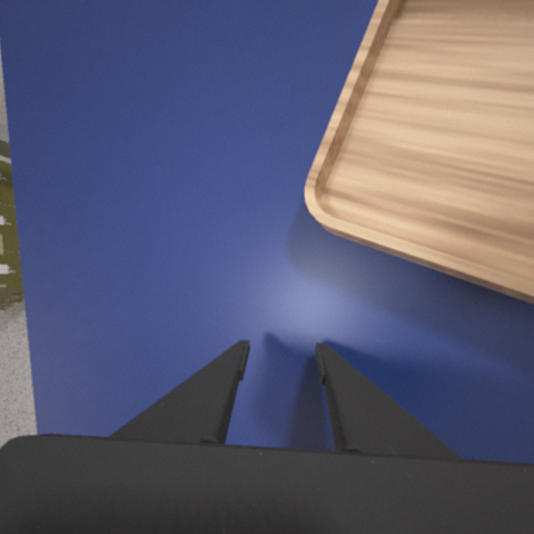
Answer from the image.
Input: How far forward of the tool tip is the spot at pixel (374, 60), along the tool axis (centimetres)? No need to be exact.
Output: Around 4cm forward.
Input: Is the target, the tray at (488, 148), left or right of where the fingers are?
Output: Easy: right.
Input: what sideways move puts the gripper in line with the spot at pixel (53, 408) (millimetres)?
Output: Probably 186mm to the left.
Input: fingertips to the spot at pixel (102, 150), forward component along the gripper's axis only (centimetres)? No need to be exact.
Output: About 11cm, forward only.
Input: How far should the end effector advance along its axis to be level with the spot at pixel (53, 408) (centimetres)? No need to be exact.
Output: About 5cm, forward only.
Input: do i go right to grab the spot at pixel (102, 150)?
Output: no
